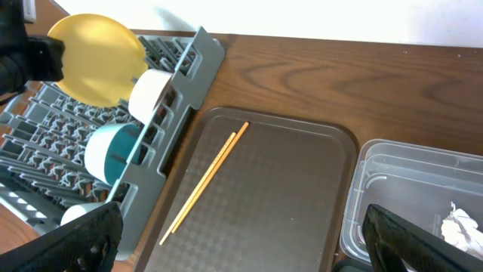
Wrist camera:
(1) How much lateral travel brings the tool tip in line with the white tissue?
Solution: 10.3 inches right
(2) Measured only along the gripper's pointing direction, how far away from the fingertips is the white tissue?
Solution: approximately 5.6 inches
